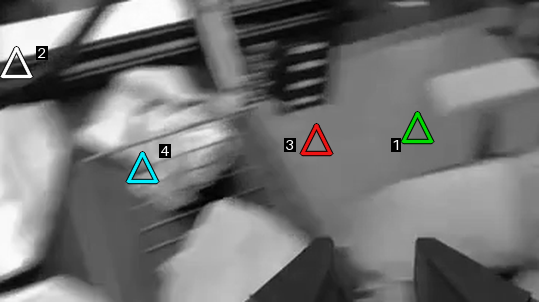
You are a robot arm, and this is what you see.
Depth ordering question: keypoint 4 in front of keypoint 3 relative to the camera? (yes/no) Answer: Yes.
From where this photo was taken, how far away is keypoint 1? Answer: Depth: 1906mm.
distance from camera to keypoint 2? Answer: I'd say 750mm.
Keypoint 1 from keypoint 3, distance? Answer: Estimated: 422mm.
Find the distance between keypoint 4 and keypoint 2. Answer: It comes to 279mm.
